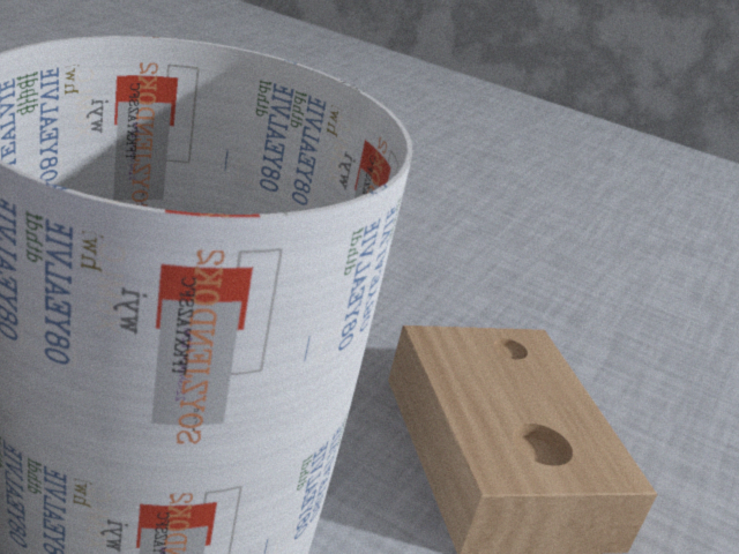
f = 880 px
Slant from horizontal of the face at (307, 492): 89°
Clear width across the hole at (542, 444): 2 cm
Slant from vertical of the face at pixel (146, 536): 1°
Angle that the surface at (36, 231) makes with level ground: 90°
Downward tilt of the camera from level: 30°
